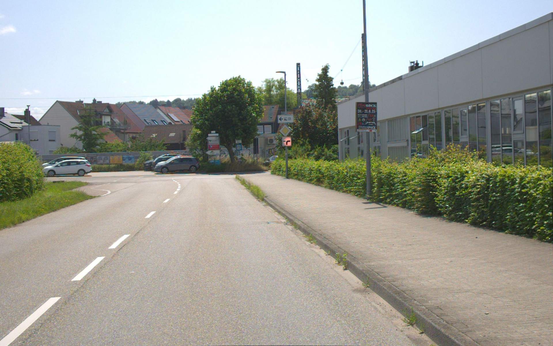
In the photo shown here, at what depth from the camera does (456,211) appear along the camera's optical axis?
19.3 metres

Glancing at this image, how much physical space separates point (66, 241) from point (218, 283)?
7.59 meters

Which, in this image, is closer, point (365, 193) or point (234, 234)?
point (234, 234)

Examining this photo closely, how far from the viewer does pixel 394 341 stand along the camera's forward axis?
26.8ft

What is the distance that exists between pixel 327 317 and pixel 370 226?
968 cm

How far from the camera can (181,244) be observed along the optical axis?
1731 centimetres

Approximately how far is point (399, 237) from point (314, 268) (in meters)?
3.42

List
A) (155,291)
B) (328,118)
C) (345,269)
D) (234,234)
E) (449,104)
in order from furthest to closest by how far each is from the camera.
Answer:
1. (328,118)
2. (449,104)
3. (234,234)
4. (345,269)
5. (155,291)

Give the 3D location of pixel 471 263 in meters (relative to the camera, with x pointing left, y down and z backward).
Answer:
(-2.42, 1.15, -12.11)

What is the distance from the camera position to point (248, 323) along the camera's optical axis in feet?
29.6

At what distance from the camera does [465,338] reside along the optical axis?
7.51 metres

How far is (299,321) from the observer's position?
917 centimetres

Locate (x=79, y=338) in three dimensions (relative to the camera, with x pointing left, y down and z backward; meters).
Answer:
(1.67, 1.43, -8.43)

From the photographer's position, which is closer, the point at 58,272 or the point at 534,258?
the point at 534,258

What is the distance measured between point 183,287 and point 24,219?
51.9 ft

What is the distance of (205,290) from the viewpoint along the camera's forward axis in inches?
440

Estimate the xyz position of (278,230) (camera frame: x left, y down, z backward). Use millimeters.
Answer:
(-82, 1263, -20588)

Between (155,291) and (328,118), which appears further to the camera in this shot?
(328,118)

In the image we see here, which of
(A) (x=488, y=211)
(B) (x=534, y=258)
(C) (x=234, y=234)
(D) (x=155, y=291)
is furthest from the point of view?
(C) (x=234, y=234)

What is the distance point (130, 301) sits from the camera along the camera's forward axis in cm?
1057

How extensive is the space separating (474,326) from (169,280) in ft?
16.8

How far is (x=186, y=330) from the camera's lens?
8715 millimetres

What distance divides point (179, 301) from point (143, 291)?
2.80 feet
